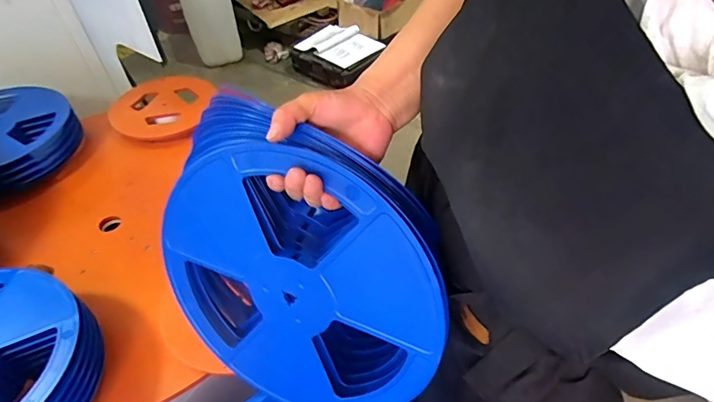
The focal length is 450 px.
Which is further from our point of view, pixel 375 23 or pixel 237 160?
pixel 375 23

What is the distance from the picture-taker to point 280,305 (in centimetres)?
47.3

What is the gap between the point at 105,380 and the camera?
0.724 metres

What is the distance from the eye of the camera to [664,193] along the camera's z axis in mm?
185

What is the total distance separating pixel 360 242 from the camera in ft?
1.326

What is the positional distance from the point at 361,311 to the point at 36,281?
2.030 feet

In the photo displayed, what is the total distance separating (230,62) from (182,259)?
211.0 cm

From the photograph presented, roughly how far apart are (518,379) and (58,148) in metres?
1.118

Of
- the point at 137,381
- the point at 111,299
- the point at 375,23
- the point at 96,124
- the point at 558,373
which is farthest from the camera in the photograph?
the point at 375,23

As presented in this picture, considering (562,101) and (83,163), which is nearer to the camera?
(562,101)

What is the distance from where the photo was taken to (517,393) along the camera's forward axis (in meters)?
0.411

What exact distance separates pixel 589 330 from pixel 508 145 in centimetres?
10.8

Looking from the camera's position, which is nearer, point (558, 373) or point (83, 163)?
point (558, 373)

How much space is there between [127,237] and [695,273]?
1.006 m

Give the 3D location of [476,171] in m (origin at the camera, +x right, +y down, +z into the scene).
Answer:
(0.076, -0.018, 0.281)

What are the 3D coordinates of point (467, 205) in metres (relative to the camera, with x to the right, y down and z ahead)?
(0.074, 0.003, 0.295)

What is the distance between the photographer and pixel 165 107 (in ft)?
4.004

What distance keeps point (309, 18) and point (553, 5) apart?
2362mm

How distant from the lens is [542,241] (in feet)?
0.768

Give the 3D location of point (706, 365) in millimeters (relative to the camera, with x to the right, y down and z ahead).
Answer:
(188, 88, 229)

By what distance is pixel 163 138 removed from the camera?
114.7 cm

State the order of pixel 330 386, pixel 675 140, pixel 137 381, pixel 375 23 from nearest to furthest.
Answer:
pixel 675 140 < pixel 330 386 < pixel 137 381 < pixel 375 23

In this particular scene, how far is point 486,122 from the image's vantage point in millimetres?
265
